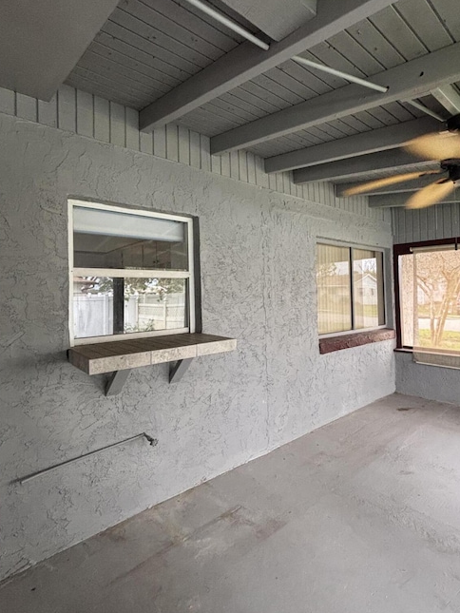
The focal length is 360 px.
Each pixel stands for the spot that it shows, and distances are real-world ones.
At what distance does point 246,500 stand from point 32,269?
2.17 metres

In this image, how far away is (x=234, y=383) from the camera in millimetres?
3202

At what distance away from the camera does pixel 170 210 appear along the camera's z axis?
9.09 feet

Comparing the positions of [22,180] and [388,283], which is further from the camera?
[388,283]

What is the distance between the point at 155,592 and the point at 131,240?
2.10 metres

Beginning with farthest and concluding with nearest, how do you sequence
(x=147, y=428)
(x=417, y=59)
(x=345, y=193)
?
(x=345, y=193) > (x=147, y=428) > (x=417, y=59)

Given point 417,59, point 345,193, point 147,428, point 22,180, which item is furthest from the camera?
point 345,193

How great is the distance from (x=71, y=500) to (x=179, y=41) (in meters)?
2.68

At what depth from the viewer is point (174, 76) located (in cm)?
210

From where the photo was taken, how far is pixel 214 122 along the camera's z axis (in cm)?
268

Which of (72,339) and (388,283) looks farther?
(388,283)

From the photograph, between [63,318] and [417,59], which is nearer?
[417,59]

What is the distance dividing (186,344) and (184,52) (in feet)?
5.43

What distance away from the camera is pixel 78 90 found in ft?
7.55

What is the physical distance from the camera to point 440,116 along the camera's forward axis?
90.1 inches

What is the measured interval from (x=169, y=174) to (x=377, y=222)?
10.9 feet

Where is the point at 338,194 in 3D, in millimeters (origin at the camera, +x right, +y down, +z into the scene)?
(1302, -1342, 4163)

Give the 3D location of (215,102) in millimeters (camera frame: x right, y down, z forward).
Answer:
(-92, -1367, 2372)

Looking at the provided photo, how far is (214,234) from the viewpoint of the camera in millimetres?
3027

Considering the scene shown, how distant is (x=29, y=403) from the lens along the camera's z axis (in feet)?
7.26

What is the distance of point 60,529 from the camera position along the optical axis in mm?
2353

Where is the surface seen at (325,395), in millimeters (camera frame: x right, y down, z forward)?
(1104, 1009, 4118)

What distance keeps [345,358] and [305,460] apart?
1.48 meters
